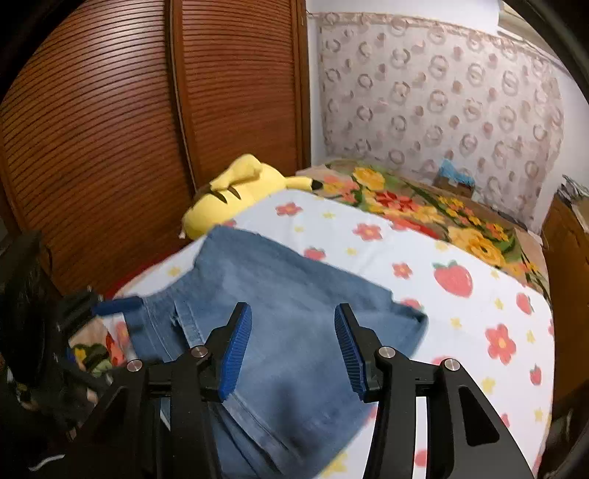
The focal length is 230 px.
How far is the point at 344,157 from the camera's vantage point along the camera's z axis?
2037mm

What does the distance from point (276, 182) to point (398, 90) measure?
57.74 inches

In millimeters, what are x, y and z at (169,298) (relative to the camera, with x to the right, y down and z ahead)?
(-182, 68, 304)

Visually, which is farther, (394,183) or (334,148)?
(334,148)

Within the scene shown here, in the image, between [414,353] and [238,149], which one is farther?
[238,149]

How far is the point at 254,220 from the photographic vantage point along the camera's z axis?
482 millimetres

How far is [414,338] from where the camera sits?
0.25 m

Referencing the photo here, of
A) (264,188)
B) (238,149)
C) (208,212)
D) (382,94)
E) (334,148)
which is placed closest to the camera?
(208,212)

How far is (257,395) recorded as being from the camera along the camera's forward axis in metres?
0.21

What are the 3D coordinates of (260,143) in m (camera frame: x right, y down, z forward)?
(-0.156, -0.543, 1.058)

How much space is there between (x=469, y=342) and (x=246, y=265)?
1.154 ft

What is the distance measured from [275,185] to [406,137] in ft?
4.65

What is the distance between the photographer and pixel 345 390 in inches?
8.04

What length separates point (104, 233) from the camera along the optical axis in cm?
64.4

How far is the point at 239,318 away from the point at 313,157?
238.4 centimetres

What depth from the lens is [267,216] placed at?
1.603 feet

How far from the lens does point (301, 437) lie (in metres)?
0.17

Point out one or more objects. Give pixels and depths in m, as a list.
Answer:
- pants [294, 313]: 0.286 m
- floral blanket [423, 206]: 1.015 m
